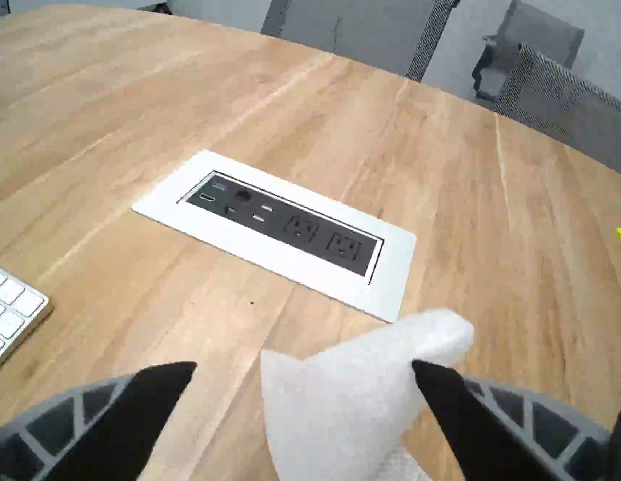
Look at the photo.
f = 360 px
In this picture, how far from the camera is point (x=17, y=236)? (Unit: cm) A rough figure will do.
Approximately 26 cm.
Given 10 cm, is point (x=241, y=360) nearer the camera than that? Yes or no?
no
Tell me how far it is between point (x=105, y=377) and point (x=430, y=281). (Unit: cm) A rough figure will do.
That's roughly 27 cm.
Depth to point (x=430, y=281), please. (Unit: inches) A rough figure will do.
It's 12 in away.
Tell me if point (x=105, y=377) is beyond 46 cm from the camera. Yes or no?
no
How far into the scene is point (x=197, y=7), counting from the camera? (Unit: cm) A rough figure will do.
About 241 cm from the camera.
